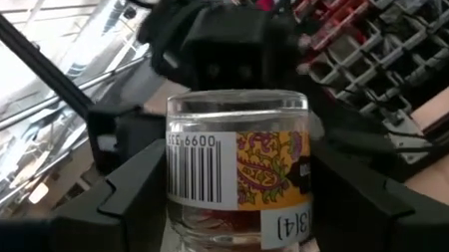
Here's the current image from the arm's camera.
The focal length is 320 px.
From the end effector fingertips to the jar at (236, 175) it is 0.030 m.
